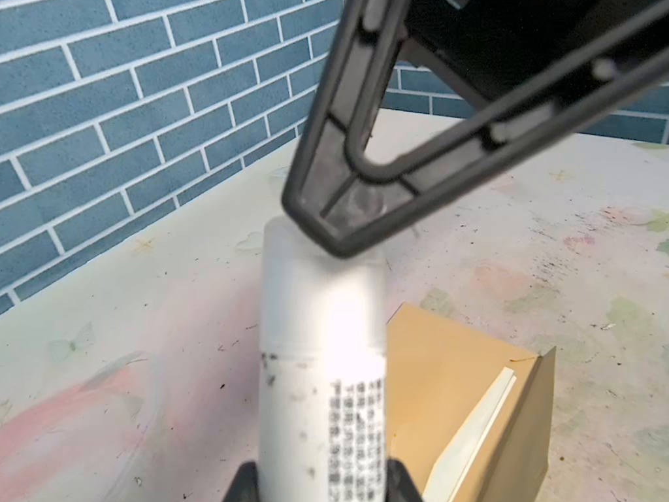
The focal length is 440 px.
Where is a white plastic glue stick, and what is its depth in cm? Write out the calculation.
Position in the image: (319, 374)
Endpoints: (259, 399), (384, 399)
Span in the image = 384 - 259 = 125 px
Actual span ~ 2.3 cm
Distance from the camera = focal length * actual span / span in the image = 440 * 2.3 / 125 = 8.1 cm
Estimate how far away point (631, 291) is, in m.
0.355
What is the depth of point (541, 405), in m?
0.271
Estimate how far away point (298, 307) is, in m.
0.079
